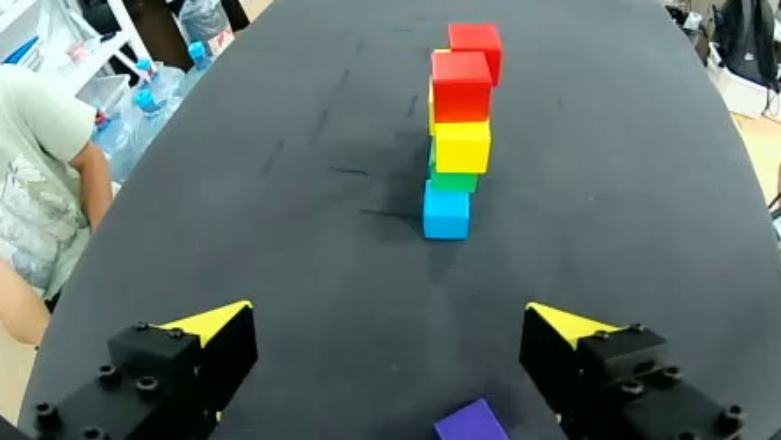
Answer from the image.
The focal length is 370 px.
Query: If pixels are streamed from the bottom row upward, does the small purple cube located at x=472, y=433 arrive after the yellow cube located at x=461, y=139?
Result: No.
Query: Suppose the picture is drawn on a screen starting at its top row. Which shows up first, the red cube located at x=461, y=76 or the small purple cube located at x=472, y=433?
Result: The red cube.
